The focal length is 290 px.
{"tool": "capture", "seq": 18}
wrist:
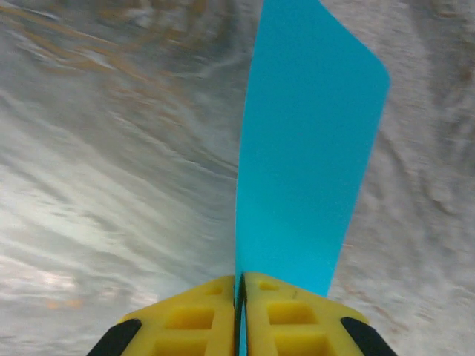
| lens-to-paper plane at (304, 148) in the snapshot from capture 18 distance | 0.137m |
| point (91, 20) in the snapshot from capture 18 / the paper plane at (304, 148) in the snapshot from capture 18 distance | 0.099m |
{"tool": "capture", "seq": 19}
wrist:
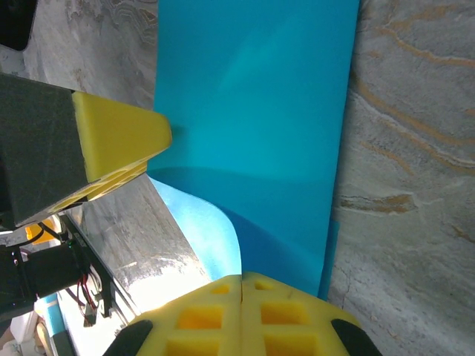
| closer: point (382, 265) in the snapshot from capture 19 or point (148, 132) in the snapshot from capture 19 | point (382, 265) in the snapshot from capture 19 |
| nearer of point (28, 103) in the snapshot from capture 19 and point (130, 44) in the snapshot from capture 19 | point (28, 103) in the snapshot from capture 19 |
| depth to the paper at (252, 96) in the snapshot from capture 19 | 0.121m |
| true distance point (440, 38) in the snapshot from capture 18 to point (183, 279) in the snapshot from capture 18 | 0.183m |
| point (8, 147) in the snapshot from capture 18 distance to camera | 0.096m |
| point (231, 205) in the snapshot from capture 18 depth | 0.127m |
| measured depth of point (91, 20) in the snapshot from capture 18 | 0.099m |
